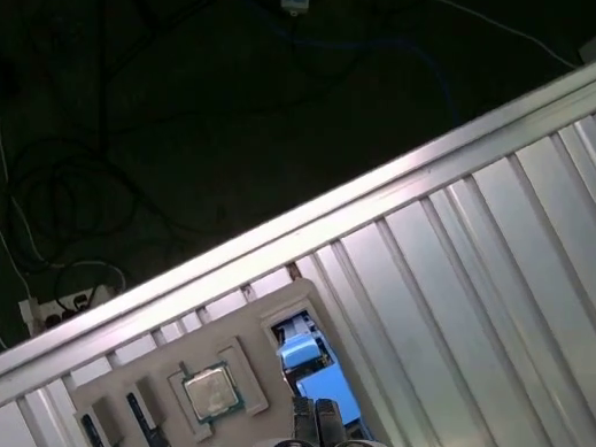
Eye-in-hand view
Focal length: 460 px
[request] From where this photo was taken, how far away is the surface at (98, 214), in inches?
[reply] 46.8 inches
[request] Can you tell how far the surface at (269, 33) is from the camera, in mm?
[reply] 1233 millimeters
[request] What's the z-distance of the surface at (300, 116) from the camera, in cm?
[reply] 122.1 centimeters
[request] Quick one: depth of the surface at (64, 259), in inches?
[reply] 46.4 inches
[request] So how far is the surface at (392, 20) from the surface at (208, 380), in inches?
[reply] 46.5 inches
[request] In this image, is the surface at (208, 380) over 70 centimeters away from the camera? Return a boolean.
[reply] False
